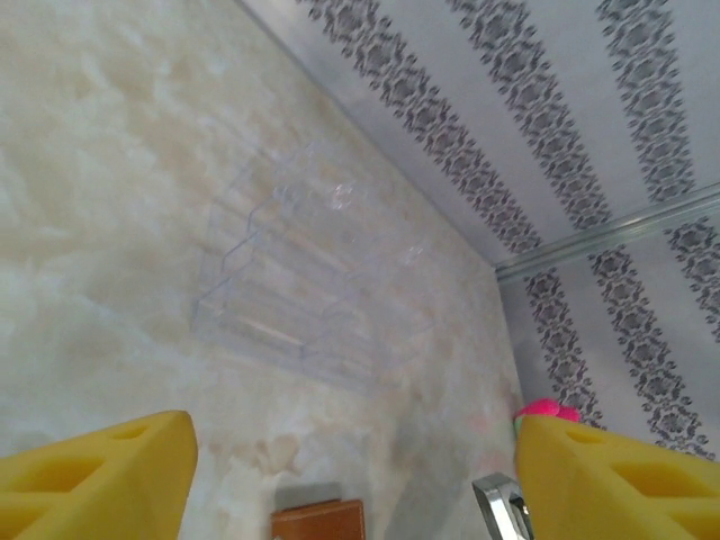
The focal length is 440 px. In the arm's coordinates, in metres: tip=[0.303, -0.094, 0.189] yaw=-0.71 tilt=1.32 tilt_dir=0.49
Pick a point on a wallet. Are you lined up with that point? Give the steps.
Wallet: at (333, 520)
Where the gripper would land if lowered straight down: (1, 517)
Error right in the picture ≈ 0.179 m
Error up in the picture ≈ 0.020 m
Picture right, in the arm's axes = (cos(yaw), sin(yaw)) = (cos(-0.71), sin(-0.71)) = (0.758, -0.652)
Picture up, in the arm's axes = (-sin(yaw), cos(yaw)) = (0.652, 0.758)
Move = error right × picture right + error up × picture up = 0.179 × (0.758, -0.652) + 0.020 × (0.652, 0.758) = (0.149, -0.102) m
Target = tip + move = (0.303, -0.094) + (0.149, -0.102) = (0.452, -0.196) m
Distance to move = √(0.149² + (-0.102)²) = 0.181 m
Lined up (within 0.02 m)? 0.181 ≥ 0.02, so no
